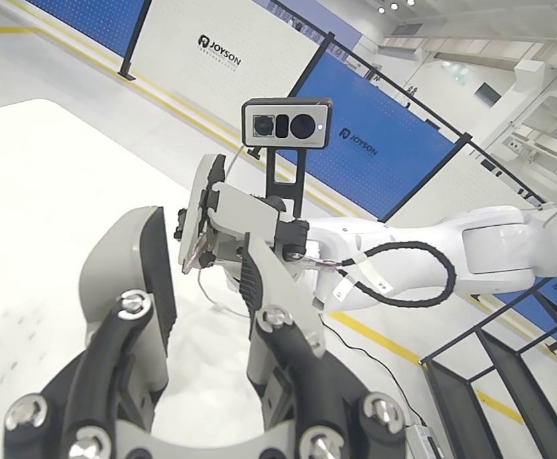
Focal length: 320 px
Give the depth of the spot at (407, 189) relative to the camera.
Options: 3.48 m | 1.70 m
3.48 m
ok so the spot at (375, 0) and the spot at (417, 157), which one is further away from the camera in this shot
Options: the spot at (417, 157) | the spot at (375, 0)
the spot at (375, 0)
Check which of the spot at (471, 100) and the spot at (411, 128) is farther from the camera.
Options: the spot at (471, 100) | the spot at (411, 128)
the spot at (471, 100)
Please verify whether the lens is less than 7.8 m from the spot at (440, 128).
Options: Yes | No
Yes
